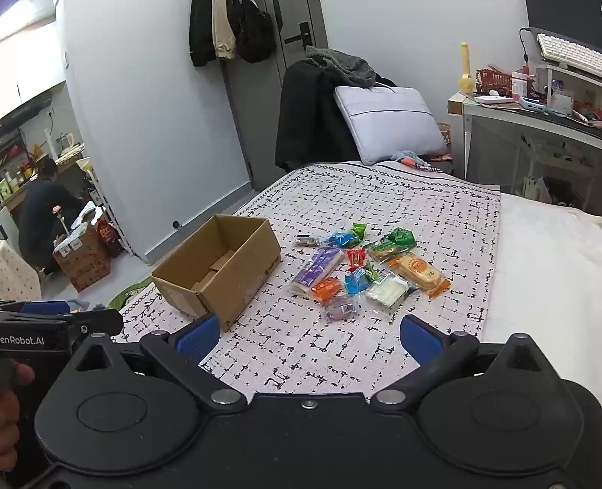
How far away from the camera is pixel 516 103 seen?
55.8 centimetres

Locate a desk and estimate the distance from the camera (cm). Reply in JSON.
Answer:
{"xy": [527, 113], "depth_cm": 48.6}

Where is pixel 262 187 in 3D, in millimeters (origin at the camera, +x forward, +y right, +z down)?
(1984, -338, -436)

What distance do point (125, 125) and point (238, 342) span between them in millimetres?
1426

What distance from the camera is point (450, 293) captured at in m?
0.414

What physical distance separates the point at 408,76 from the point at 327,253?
94.6cm

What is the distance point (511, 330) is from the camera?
335mm

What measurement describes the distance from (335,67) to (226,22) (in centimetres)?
89.1

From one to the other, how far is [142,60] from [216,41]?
436mm

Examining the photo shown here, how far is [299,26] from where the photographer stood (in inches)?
43.14

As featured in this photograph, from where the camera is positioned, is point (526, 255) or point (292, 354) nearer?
point (292, 354)

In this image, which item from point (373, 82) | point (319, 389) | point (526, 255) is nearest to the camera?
point (319, 389)

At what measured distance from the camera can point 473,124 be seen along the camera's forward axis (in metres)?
0.921

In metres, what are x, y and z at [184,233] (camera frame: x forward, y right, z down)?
(1.645, -0.777, -0.091)

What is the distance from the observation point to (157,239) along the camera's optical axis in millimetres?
1529

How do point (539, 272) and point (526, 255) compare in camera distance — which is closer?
point (539, 272)

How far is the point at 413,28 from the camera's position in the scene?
827mm

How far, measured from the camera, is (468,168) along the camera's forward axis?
101.9 cm
